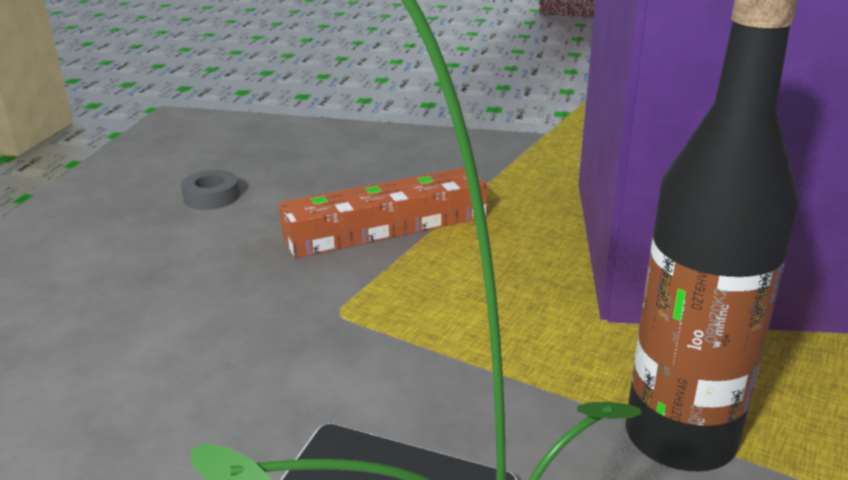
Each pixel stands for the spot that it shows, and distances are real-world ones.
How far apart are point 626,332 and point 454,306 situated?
0.475 feet

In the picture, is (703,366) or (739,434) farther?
(739,434)

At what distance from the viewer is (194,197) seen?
0.85m

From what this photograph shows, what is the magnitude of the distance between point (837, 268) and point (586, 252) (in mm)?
220

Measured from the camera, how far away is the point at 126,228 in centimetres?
82.6

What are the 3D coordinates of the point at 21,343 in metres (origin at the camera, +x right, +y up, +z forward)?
(-0.327, -0.084, 0.658)

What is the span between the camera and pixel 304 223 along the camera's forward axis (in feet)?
2.48

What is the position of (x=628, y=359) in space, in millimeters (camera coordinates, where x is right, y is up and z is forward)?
(159, -93, 632)

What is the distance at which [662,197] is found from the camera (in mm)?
472

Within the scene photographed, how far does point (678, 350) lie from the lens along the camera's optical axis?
19.32 inches

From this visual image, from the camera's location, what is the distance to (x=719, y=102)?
0.44m

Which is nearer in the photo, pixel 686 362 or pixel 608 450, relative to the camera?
pixel 686 362

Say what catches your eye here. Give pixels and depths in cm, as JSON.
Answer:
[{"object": "bottle", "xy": [717, 257], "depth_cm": 45.2}]

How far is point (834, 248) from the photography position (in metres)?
0.62

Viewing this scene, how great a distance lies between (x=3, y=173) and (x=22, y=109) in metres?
0.23

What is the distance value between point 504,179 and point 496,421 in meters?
0.60

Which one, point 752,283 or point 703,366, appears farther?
point 703,366

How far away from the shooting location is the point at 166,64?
11.200 ft
